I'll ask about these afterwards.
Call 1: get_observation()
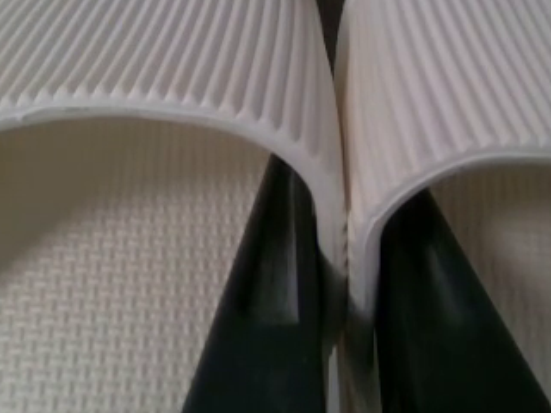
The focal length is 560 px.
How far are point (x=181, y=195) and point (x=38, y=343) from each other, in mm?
47 millimeters
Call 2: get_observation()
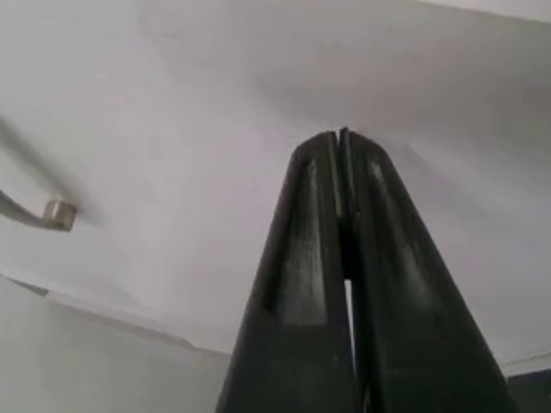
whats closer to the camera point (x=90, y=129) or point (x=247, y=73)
point (x=247, y=73)
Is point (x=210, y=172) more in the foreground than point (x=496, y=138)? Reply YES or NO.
NO
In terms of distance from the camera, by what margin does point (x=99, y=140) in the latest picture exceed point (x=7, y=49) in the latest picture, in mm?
40 millimeters
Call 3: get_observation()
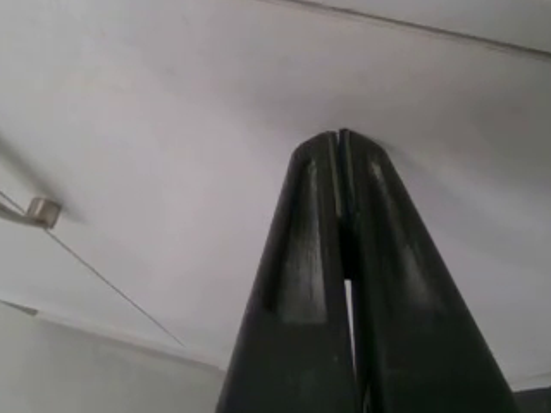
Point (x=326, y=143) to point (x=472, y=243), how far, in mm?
69 millimeters
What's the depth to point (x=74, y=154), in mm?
191 millimeters
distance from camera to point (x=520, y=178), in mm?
130 millimeters
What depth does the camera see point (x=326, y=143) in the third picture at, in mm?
125 millimeters
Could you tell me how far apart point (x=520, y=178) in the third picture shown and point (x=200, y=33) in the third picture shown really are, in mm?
80 millimeters
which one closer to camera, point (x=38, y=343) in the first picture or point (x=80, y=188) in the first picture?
point (x=38, y=343) in the first picture
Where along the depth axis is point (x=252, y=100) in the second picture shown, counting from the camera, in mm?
139 millimeters
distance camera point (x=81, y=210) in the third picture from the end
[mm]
147 millimeters
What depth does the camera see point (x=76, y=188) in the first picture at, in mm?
147 millimeters
